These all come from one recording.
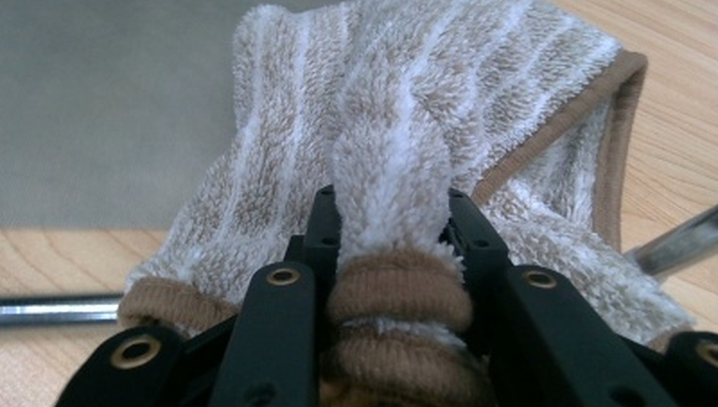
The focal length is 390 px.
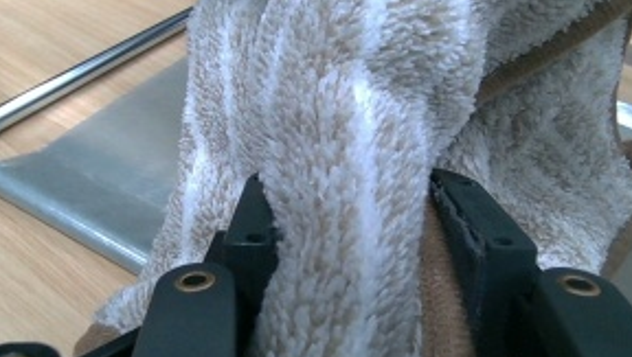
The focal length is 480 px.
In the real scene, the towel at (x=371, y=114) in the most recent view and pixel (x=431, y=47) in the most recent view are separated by 16 mm, point to point.
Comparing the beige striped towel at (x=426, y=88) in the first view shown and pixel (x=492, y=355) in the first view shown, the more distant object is the beige striped towel at (x=426, y=88) in the first view shown.
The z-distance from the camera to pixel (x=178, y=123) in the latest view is 240 mm.
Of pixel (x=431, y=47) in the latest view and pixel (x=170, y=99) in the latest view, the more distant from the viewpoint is pixel (x=170, y=99) in the latest view.
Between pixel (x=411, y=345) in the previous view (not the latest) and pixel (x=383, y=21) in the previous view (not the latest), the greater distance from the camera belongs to pixel (x=383, y=21) in the previous view (not the latest).
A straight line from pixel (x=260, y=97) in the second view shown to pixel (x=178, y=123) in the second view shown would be 156 mm long.
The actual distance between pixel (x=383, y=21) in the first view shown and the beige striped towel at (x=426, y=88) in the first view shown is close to 26 mm.
